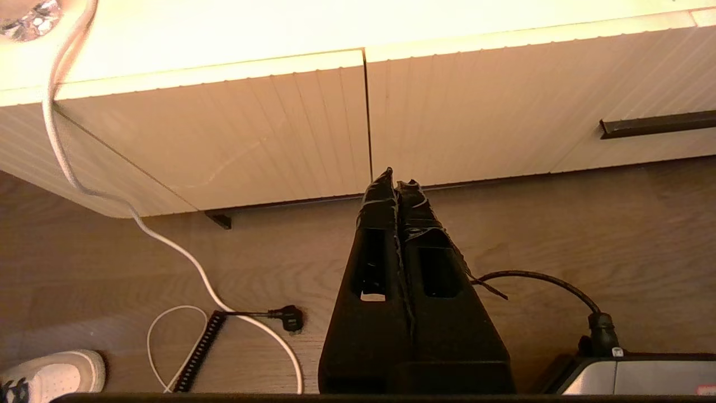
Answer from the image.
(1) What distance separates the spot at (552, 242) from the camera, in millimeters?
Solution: 732 mm.
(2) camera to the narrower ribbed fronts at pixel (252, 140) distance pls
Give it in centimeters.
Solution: 44.0 cm.
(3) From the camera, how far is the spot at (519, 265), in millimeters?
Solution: 725 mm.
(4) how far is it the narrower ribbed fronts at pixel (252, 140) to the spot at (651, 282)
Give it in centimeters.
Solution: 76.3 cm.
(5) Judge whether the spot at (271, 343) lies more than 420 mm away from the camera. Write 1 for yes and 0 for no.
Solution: 1
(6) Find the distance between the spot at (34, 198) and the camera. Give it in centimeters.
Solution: 97.4 cm.
